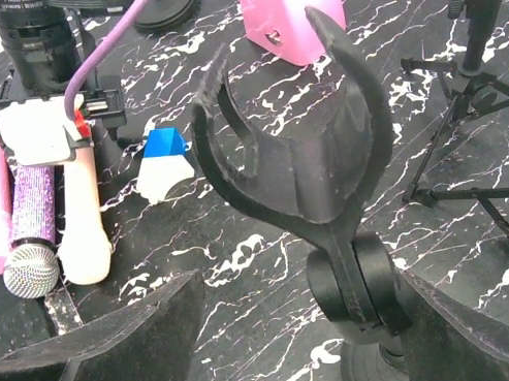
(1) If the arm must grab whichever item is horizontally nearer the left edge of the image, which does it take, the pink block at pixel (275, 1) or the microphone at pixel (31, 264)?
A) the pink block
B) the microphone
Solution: B
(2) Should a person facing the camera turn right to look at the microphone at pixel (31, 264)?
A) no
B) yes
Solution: B
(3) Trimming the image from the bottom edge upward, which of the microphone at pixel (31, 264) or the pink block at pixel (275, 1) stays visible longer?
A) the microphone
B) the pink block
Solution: B
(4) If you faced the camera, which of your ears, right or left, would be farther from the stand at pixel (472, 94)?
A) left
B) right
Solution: B
